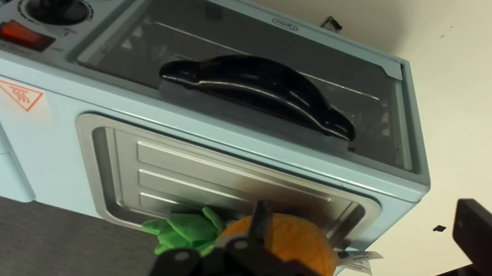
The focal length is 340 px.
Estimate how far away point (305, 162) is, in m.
0.24
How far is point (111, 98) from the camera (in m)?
0.22
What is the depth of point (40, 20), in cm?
22.9
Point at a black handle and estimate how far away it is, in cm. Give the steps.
Position in the image: (249, 79)
Opposite edges: (256, 108), (271, 60)
Apparent span = sqrt((271 - 256)**2 + (108 - 60)**2) = 50 px
Actual span ~ 3.3 cm
Distance = focal length * actual span / apparent span = 340 * 3.3 / 50 = 22.4 cm
